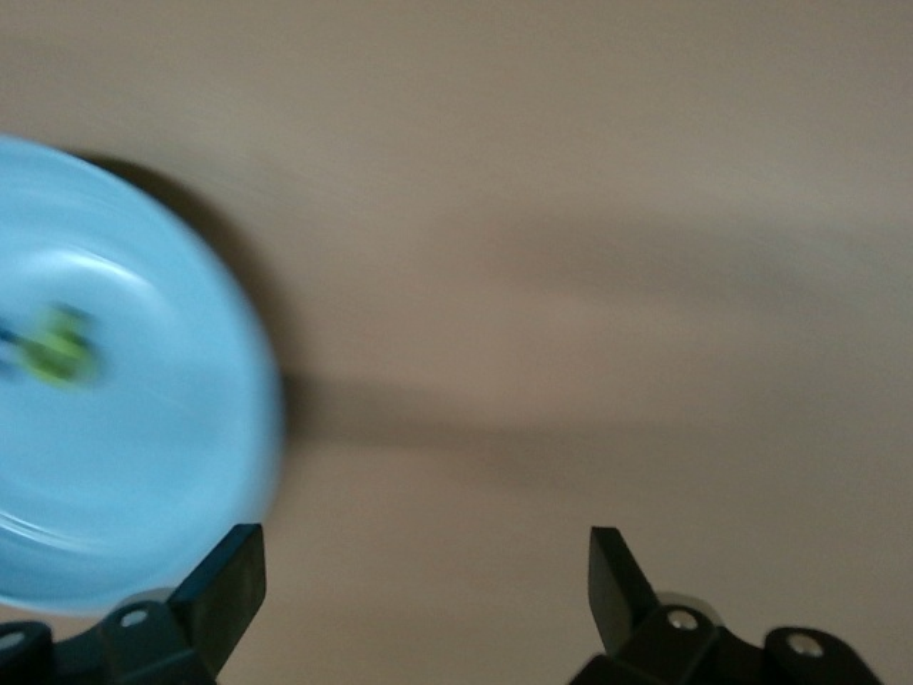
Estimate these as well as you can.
So in this frame, is the gripper off to the left or the right of the blue plate at 143,471?
Options: left | right
=> right
Camera directions only: what left/right, up/down and forward/back move takes the blue plate at 143,471 to the green letter at 56,348?
Options: right 2.9 cm / up 5.4 cm / back 1.3 cm | left 2.9 cm / up 5.4 cm / back 1.3 cm | right 2.9 cm / down 5.4 cm / back 1.3 cm | left 2.9 cm / down 5.4 cm / back 1.3 cm
=> left 2.9 cm / up 5.4 cm / back 1.3 cm
